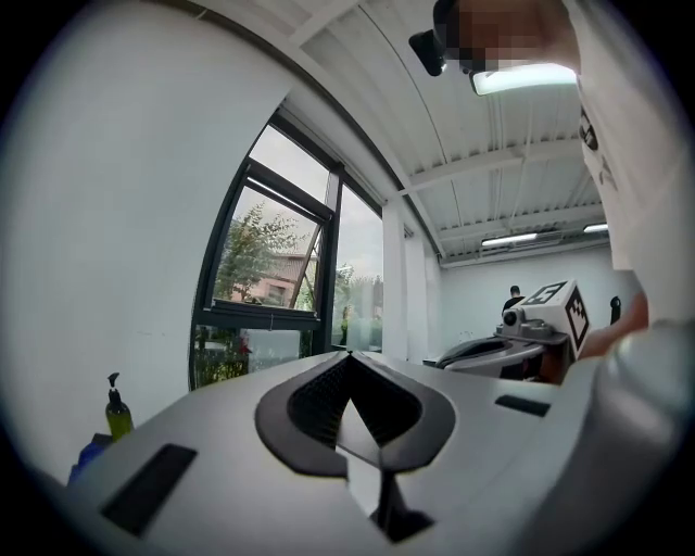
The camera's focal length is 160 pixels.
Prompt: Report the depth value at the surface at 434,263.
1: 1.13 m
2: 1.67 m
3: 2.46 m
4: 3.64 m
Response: 4: 3.64 m

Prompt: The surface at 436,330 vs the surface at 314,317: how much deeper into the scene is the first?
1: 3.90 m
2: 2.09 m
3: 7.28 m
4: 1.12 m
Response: 2: 2.09 m

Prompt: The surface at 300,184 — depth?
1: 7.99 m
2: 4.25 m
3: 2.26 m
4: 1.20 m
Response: 4: 1.20 m

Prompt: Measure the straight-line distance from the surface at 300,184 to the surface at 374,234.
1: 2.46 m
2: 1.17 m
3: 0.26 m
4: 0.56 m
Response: 2: 1.17 m

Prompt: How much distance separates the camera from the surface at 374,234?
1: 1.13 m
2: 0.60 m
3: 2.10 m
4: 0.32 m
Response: 3: 2.10 m

